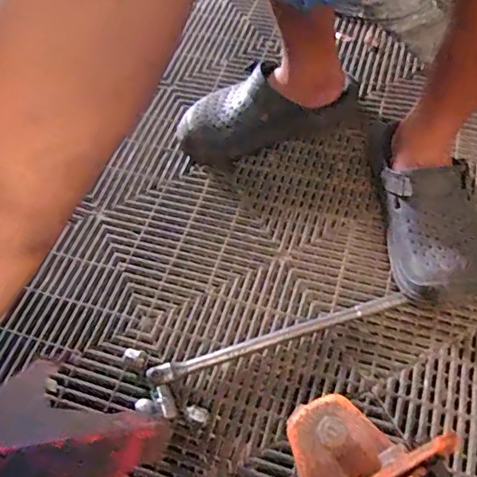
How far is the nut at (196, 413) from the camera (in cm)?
55.1
